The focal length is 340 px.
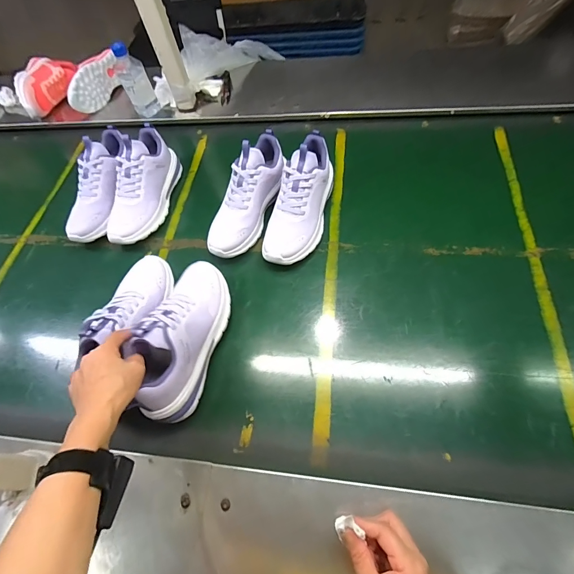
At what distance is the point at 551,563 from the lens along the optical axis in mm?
386

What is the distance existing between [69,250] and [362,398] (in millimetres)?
679

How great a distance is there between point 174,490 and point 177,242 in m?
0.453

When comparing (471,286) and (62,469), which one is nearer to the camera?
(62,469)

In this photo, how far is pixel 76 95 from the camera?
2.909 ft

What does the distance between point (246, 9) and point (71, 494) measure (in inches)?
87.79

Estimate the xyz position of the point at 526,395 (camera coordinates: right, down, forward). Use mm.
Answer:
(353, 160, 494)

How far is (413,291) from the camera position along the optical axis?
23.04 inches

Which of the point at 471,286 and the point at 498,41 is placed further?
the point at 498,41

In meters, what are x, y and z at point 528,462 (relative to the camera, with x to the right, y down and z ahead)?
(0.327, 0.237, 0.455)

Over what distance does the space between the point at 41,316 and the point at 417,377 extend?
27.50 inches

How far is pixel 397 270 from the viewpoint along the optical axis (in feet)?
1.991

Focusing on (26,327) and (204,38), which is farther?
(204,38)

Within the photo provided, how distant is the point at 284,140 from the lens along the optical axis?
2.837 feet

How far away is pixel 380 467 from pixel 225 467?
0.703 ft

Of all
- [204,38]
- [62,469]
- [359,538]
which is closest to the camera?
[62,469]

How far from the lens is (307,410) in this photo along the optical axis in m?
0.511

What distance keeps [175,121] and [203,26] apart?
1.005 meters

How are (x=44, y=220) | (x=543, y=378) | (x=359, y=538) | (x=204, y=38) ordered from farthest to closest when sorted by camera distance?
1. (x=204, y=38)
2. (x=44, y=220)
3. (x=543, y=378)
4. (x=359, y=538)

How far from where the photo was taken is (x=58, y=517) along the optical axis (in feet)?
0.938

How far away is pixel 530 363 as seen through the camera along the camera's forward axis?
1.700 ft

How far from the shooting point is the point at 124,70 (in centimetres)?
81.5

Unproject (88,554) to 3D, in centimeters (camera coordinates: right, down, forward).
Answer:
(-17.6, 23.7, 29.7)
